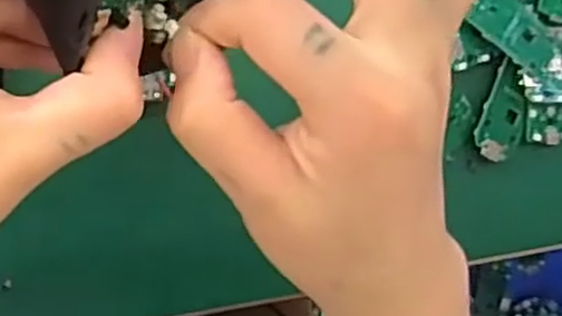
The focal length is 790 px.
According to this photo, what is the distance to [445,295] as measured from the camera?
0.958ft

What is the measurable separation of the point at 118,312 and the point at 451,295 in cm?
19.9

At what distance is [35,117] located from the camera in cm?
20.4

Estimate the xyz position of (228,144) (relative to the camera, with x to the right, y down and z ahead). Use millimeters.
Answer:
(-15, -4, 227)

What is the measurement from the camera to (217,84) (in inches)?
8.82

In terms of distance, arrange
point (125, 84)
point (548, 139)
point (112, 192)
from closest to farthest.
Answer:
point (125, 84), point (112, 192), point (548, 139)

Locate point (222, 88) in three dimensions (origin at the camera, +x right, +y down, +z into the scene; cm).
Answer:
(-1.7, -2.0, 22.4)

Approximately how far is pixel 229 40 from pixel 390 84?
1.77 inches

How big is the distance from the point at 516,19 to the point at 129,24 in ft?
1.019

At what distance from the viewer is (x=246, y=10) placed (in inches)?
8.61

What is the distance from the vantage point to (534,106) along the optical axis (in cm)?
48.5

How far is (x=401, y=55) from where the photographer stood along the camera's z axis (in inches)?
8.77

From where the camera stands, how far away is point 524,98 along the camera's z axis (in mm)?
479

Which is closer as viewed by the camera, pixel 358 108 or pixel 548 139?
pixel 358 108

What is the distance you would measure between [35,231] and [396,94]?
0.262 metres

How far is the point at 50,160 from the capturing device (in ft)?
0.691

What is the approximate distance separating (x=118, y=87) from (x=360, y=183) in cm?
7.1

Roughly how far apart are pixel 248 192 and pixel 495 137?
10.90 inches

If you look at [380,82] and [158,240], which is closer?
[380,82]

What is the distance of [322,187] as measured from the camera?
0.227 m

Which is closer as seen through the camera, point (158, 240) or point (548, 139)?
point (158, 240)

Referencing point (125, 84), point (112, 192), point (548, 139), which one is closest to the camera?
point (125, 84)

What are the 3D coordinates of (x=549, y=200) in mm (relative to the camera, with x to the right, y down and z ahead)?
(150, 24, 496)
